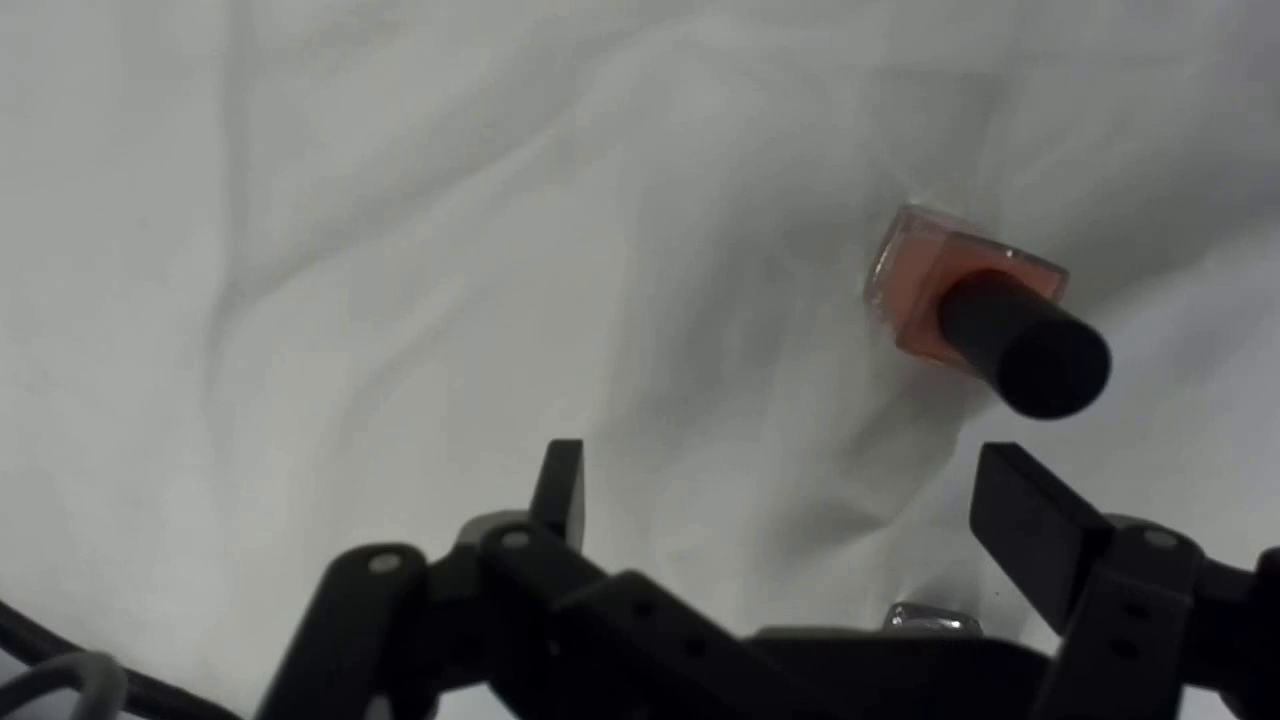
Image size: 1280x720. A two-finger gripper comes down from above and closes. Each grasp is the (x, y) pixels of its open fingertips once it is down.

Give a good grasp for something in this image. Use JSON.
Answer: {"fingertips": [[918, 394], [1071, 239]]}

